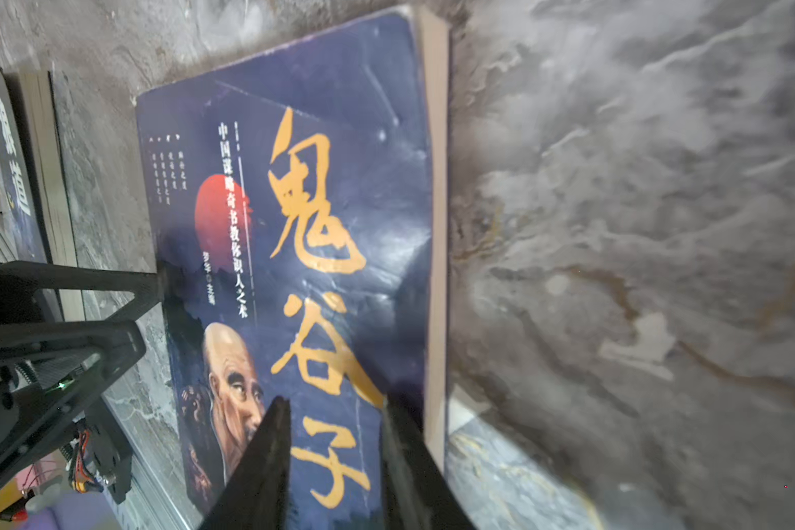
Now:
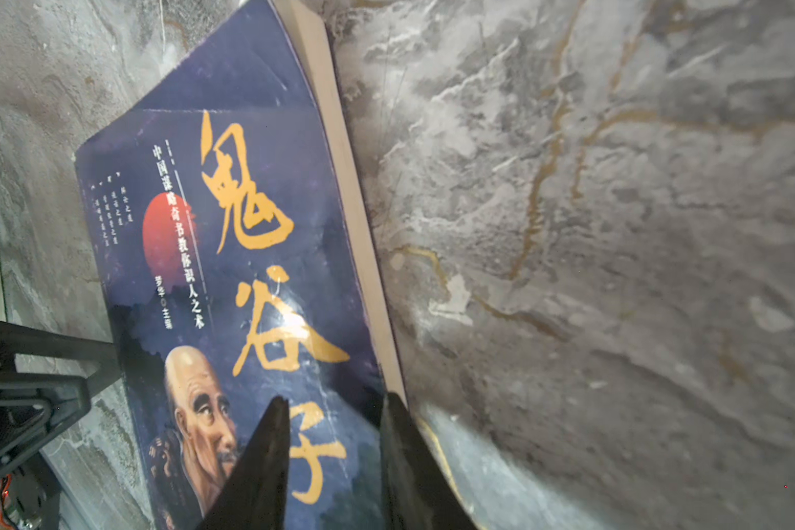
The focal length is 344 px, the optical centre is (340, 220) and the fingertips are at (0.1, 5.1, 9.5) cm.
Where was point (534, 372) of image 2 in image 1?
[777, 459]
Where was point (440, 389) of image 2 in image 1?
[607, 449]
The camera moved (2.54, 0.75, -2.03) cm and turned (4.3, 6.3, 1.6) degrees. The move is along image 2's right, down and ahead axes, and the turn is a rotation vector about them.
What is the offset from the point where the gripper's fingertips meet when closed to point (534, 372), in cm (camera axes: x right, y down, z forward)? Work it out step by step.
In image 1: (777, 459)
Lens distortion: small
Without the rotation = (777, 459) rotated by (-4.3, -6.3, -1.6) degrees = (714, 455)
Parallax in x = 714 − 534 = 180 px
Pixels from centre = 714 − 340 = 374 px
Depth = (focal length × move right − pixels from centre × move ahead) / parallax = (344 × 2.54 − 374 × (-2.03)) / 180 = (873.76 − (-759.22)) / 180 = 1632.98 / 180 = 9.1 cm
Right of the camera ≈ 5.1 cm
Down from the camera ≈ 3.7 cm
Offset = (right, down, depth) − fingertips = (5.1, 3.7, 9.1) − (0.1, 5.1, 9.5) = (5.0, -1.4, -0.4) cm
Between the fingers? no
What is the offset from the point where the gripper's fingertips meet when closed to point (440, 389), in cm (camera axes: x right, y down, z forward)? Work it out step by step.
In image 1: (607, 449)
Lens distortion: small
Without the rotation = (607, 449) rotated by (-4.3, -6.3, -1.6) degrees = (569, 461)
Parallax in x = 569 − 440 = 129 px
Pixels from centre = 569 − 340 = 229 px
Depth = (focal length × move right − pixels from centre × move ahead) / parallax = (344 × 2.54 − 229 × (-2.03)) / 129 = (873.76 − (-464.87)) / 129 = 1338.63 / 129 = 10.4 cm
Right of the camera ≈ 3.0 cm
Down from the camera ≈ 4.8 cm
Offset = (right, down, depth) − fingertips = (3.0, 4.8, 10.4) − (0.1, 5.1, 9.5) = (2.9, -0.3, 0.9) cm
Between the fingers? maybe
